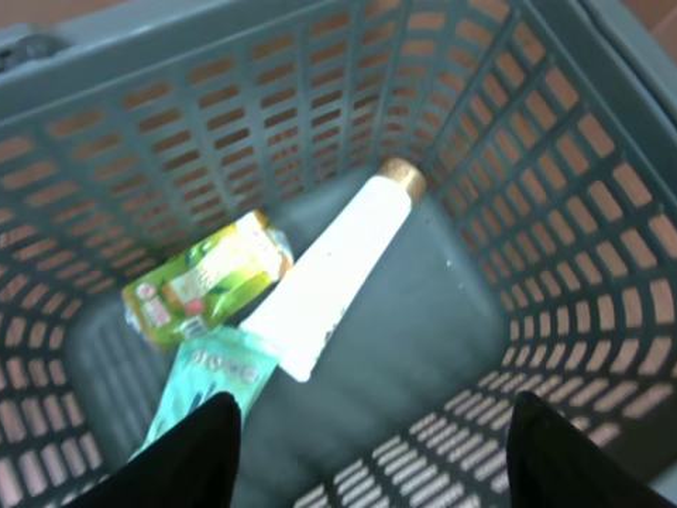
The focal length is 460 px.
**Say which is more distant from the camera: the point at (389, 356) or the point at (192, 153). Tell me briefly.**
The point at (389, 356) lies farther out.

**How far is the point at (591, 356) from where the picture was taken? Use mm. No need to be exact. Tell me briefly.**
I'd estimate 282 mm.

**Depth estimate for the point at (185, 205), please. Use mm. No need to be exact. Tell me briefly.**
Close to 354 mm.

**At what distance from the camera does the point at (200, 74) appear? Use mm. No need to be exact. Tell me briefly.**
Looks like 243 mm.

